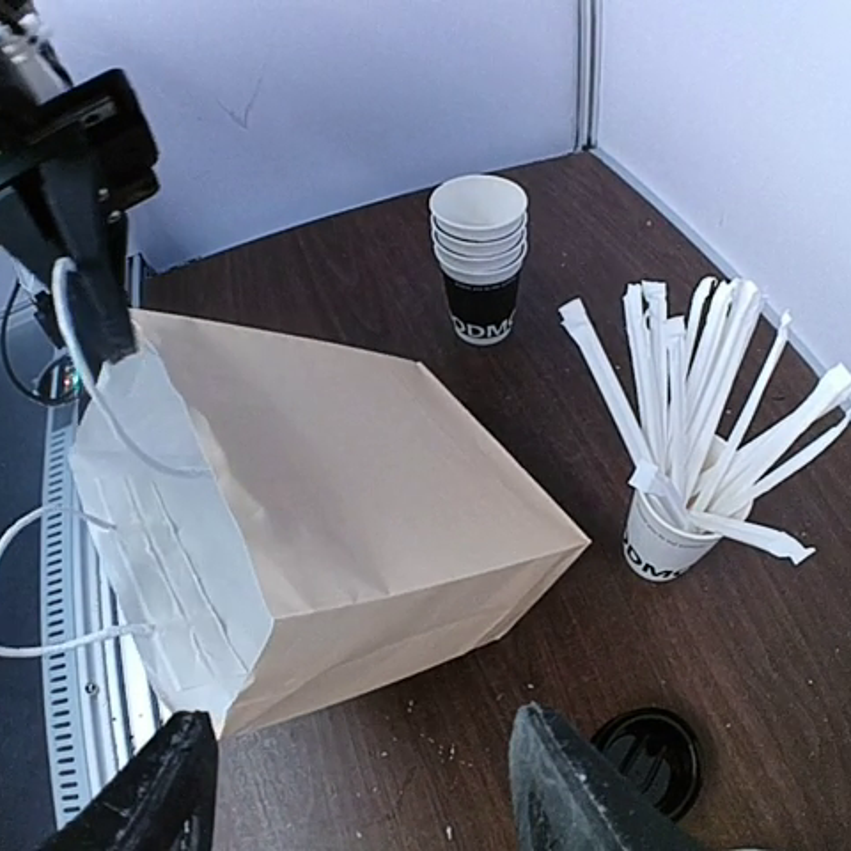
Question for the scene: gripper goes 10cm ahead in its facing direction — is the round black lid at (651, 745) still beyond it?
Yep.
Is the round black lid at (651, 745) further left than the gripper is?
Nope.
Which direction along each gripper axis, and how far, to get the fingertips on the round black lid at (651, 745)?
20.5cm to the right; 25.7cm down; 16.2cm forward.
